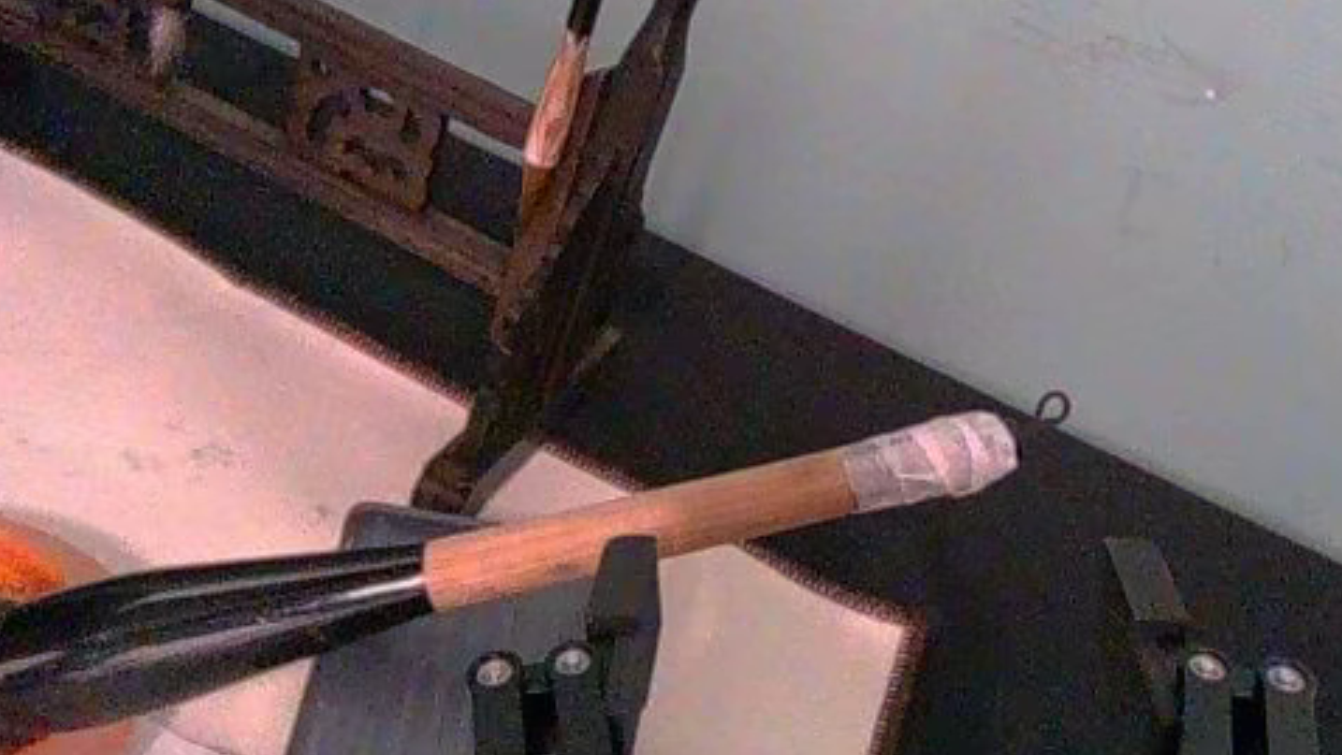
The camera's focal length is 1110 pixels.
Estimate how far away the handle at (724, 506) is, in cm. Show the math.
Physical size ≈ 11.5 cm
Endpoints: (425, 572), (1015, 443)
Apparent size = √((1015 - 425)² + (572 - 443)²) = 604 px
Distance = focal length · physical size / apparent size = 1110 · 11.5 / 604 = 21.1 cm
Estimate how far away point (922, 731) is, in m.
0.307
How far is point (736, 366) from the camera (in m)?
0.426
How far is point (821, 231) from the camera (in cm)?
47.6
